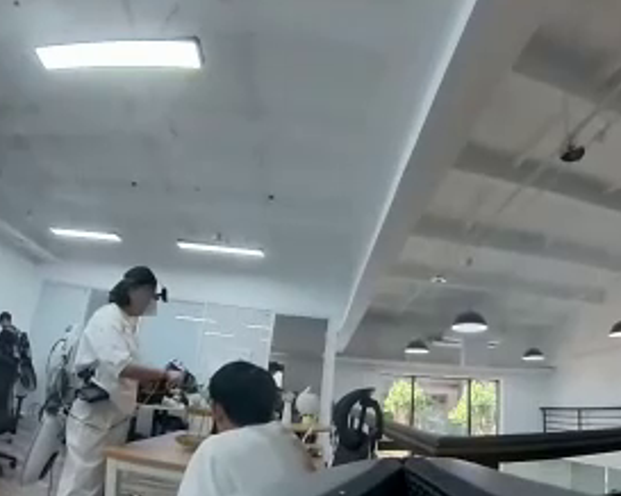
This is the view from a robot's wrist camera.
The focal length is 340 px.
Compared with the surface at (440, 19), is the surface at (406, 92) farther from the camera? Return a boolean.
Answer: true
the camera and the surface at (253, 342) less than 900 cm apart? Return a boolean.
Answer: true
Checking: how far is the surface at (280, 226) from my camera right now?
Answer: 574 cm
camera to the surface at (362, 12) distance pls
Answer: 233 cm
what depth is the surface at (258, 267) at
Answer: 581 cm
Find out if the surface at (226, 103) is farther than 660 cm from the camera
Return a boolean.
Answer: false
